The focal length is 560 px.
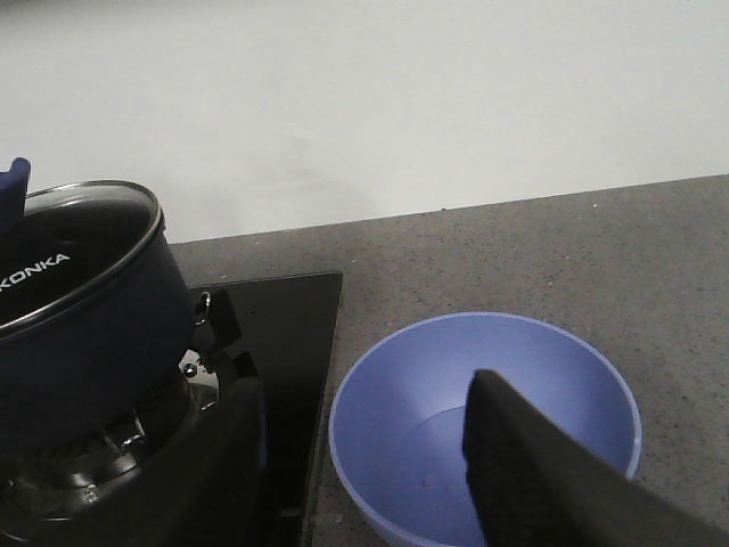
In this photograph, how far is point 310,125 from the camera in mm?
562

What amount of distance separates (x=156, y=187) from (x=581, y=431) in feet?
1.591

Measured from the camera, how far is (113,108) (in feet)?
1.825

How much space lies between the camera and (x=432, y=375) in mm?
373

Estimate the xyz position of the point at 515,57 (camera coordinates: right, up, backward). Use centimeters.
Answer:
(13.7, 19.2, -52.6)

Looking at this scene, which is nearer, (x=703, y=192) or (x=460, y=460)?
(x=460, y=460)

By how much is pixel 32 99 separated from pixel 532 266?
20.01 inches

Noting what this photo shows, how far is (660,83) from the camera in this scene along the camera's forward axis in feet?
1.768

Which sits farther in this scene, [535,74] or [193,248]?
[193,248]

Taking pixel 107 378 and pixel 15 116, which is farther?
pixel 15 116

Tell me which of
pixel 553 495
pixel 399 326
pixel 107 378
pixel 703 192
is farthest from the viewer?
pixel 703 192

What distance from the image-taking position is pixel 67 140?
1.891ft

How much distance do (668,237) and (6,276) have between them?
50.2 centimetres

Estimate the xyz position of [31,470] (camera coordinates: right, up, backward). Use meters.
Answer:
(-0.218, -0.134, -0.363)

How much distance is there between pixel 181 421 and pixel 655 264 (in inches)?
15.56

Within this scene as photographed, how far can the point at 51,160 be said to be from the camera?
0.590 m

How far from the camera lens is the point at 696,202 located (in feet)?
1.771

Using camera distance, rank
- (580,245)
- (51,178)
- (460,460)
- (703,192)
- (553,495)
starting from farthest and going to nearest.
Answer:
(51,178) → (703,192) → (580,245) → (460,460) → (553,495)

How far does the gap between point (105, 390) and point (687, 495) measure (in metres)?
0.316

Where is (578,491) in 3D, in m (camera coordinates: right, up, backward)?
(0.027, -0.029, -0.072)

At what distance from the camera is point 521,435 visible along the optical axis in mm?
87

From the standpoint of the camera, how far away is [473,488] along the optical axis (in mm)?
112

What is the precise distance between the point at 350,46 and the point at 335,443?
37.5cm
